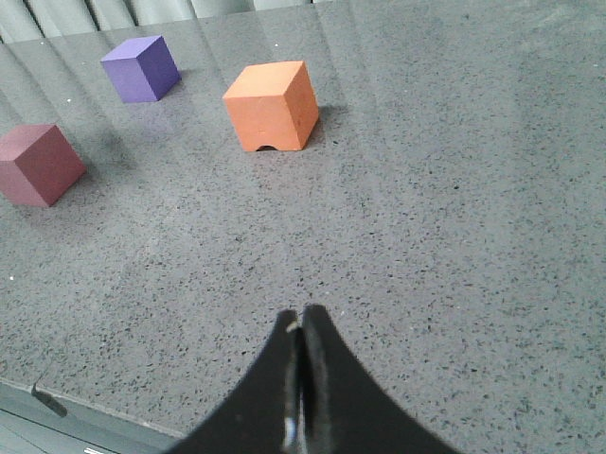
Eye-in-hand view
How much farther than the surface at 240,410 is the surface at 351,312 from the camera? 21.7 cm
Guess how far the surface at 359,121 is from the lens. 44.6 cm
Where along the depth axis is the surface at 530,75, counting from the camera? 43.1 cm
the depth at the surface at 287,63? 43.6 cm
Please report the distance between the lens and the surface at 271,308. 30.7 cm
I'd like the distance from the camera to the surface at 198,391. 27.6 cm
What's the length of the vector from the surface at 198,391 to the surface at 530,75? 38.9 cm
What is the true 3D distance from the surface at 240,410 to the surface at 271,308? 23.7 cm
